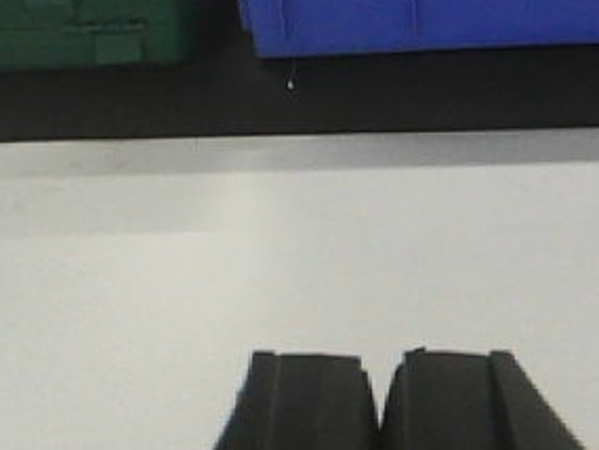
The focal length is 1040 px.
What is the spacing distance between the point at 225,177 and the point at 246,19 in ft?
0.59

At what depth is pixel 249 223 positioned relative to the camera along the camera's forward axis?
2.133 ft

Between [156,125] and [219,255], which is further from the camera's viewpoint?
[156,125]

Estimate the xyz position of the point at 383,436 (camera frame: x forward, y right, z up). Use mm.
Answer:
(101, 8, -20)

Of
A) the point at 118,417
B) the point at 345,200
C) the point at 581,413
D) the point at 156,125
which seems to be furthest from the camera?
the point at 156,125

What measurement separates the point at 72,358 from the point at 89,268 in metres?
0.09

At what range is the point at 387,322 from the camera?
21.07 inches

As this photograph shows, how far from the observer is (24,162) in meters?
0.77

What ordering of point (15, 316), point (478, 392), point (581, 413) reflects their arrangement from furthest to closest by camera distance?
1. point (15, 316)
2. point (581, 413)
3. point (478, 392)

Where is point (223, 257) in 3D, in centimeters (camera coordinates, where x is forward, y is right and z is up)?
(61.6, -4.4, -1.9)

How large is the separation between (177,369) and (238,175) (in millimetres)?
221

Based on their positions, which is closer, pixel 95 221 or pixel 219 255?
pixel 219 255

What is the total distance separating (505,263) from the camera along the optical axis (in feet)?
1.89

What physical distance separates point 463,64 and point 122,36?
0.26 m

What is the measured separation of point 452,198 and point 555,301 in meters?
0.13

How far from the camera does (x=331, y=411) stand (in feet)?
0.34

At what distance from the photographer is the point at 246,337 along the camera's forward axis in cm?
53.7

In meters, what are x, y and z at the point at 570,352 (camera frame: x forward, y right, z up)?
(0.496, 0.130, -0.061)

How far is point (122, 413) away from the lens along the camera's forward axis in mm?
492

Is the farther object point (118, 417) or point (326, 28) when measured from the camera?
point (326, 28)

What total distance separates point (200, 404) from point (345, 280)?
122 mm

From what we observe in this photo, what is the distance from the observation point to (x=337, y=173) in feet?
2.30

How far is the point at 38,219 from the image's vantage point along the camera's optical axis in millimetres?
685
